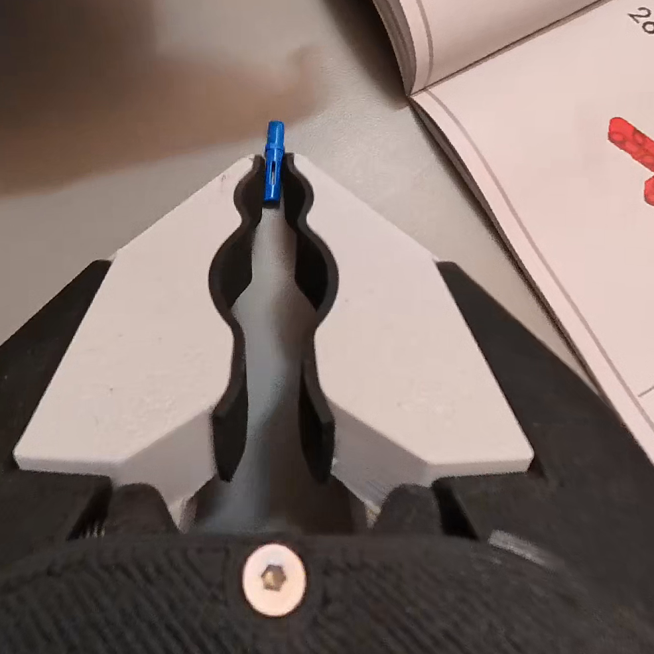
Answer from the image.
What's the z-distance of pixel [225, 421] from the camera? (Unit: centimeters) 7 centimeters
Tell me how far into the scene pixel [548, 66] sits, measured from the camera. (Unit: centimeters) 15 centimeters
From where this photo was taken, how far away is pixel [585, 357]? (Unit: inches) 6 inches
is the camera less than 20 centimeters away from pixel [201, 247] yes
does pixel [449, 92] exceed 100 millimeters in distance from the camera yes
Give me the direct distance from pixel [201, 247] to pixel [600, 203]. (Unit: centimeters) 12 centimeters
